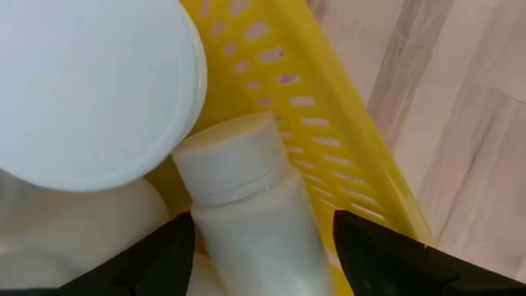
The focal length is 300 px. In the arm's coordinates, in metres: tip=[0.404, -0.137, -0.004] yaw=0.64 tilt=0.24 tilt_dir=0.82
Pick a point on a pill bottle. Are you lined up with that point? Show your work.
Pill bottle: at (254, 240)
Where the gripper would land: (261, 219)
Error right in the image ≈ -0.009 m
Error up in the image ≈ 0.006 m (measured parallel to the ground, though from here the point appears below the landing spot)
Image right, in the arm's axes = (cos(yaw), sin(yaw)) = (cos(0.64), sin(0.64)) = (0.802, 0.597)
Image up, in the arm's axes = (-sin(yaw), cos(yaw)) = (-0.597, 0.802)
Move = error right × image right + error up × image up = -0.009 × (0.802, 0.597) + 0.006 × (-0.597, 0.802) = (-0.011, -0.001) m
Goal = tip + move = (0.404, -0.137) + (-0.011, -0.001) = (0.393, -0.138) m
Length of the move = √((-0.011)² + (-0.001)²) = 0.011 m
Lined up (within 0.02 m)? 0.011 < 0.02, so yes
